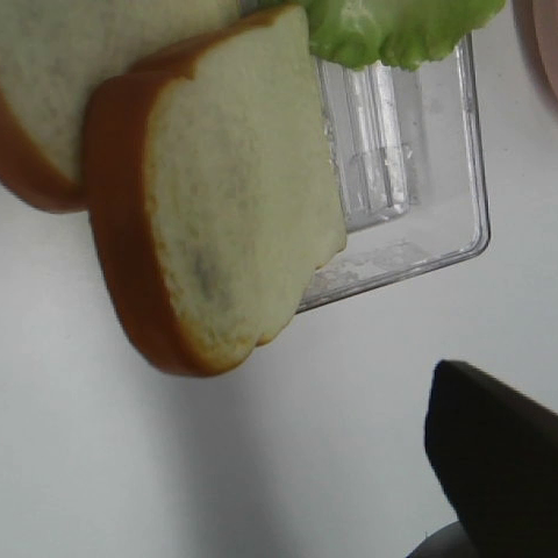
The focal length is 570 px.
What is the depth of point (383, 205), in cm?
27.9
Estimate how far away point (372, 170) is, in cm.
27.3
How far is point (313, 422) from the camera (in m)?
0.302
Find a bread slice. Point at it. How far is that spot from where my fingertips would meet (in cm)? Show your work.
Where the fingertips would meet: at (196, 404), depth: about 12.1 cm
Bread slice: at (210, 177), depth: about 16.4 cm
Ahead = object depth - fingertip depth = 16.4 - 12.1 = 4.3 cm
Right of the fingertips: about 0.4 cm
Down from the fingertips: about -5.4 cm
Total distance = sqrt(ahead^2 + right^2 + down^2) = sqrt(4.3^2 + 0.4^2 + (-5.4)^2) = 6.9 cm
